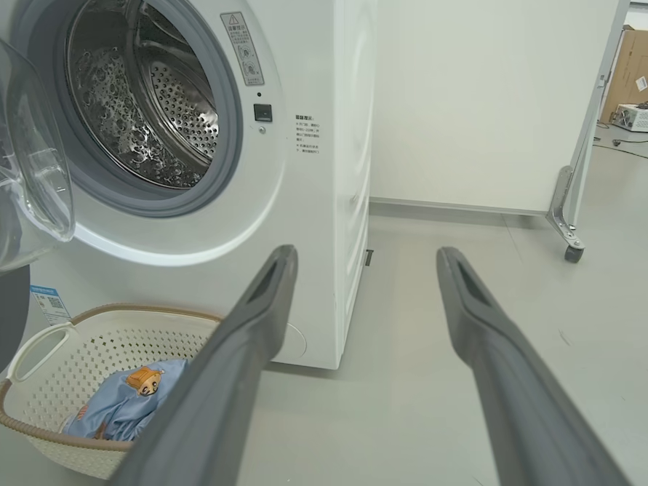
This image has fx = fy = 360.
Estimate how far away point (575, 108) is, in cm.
93.3
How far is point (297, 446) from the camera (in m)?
0.537
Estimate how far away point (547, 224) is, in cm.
118.2
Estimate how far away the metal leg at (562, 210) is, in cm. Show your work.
Actual span ~ 24.6 cm
Edges: (558, 178), (569, 261)
Span in pixels = sqrt((569 - 558)**2 + (261 - 178)**2) = 84 px
Depth = focal length * actual span / span in pixels = 360 * 24.6 / 84 = 105.4 cm
